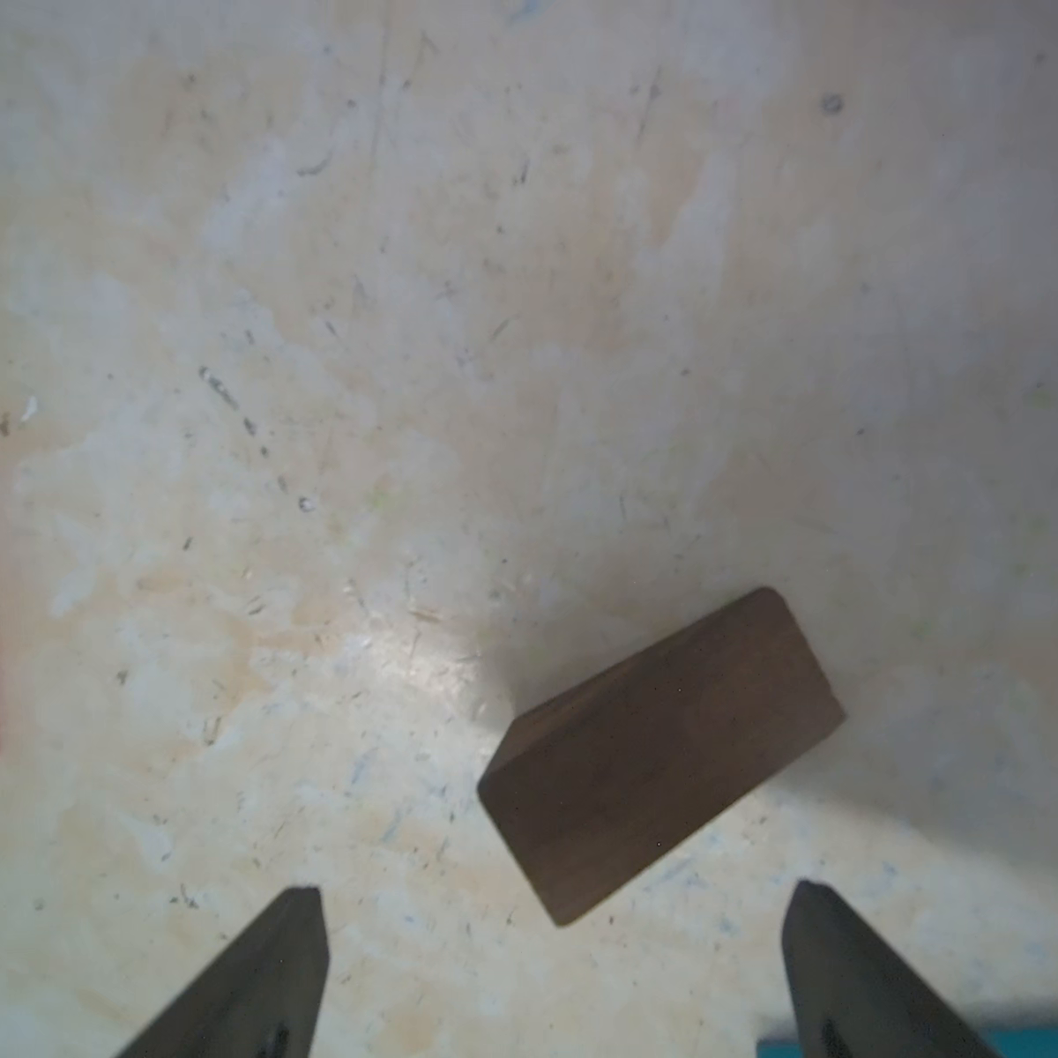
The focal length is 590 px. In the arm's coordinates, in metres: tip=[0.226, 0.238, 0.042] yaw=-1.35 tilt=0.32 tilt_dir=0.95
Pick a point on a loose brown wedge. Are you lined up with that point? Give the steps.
Loose brown wedge: pixel (660, 750)
Going straight down, the gripper lands at: (567, 889)
Error right in the image ~ 0.014 m
Error up in the image ~ 0.021 m
Image right, in the arm's axes = (cos(yaw), sin(yaw)) = (cos(-1.35), sin(-1.35)) = (0.219, -0.976)
Image up, in the arm's axes = (-sin(yaw), cos(yaw)) = (0.976, 0.219)
Move = error right * image right + error up * image up = 0.014 * (0.219, -0.976) + 0.021 * (0.976, 0.219) = (0.024, -0.009) m
Goal = tip + move = (0.226, 0.238) + (0.024, -0.009) = (0.250, 0.229) m
Distance to move = sqrt(0.024**2 + (-0.009)**2) = 0.026 m
Lined up (within 0.02 m)? 0.026 >= 0.02, so no
